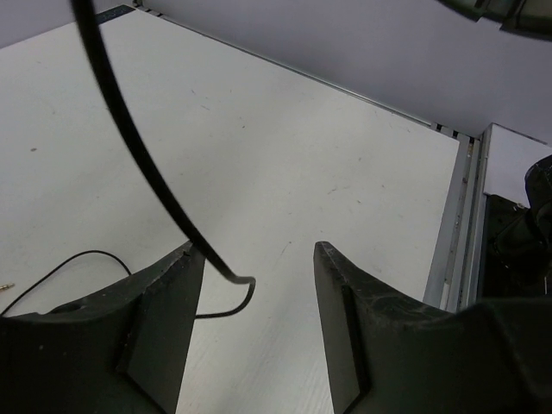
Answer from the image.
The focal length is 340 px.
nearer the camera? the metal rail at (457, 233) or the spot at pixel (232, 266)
The spot at pixel (232, 266).
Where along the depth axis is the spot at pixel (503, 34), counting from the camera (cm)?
Its depth is about 49.7 centimetres.
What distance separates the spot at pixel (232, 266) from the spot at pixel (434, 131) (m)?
Around 0.420 metres, point to point.
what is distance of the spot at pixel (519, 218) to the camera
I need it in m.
About 0.376 metres.
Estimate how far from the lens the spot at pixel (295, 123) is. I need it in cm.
The camera is 51.6 centimetres from the spot at pixel (295, 123).
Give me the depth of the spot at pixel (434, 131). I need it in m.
The spot at pixel (434, 131) sits about 0.560 metres away.
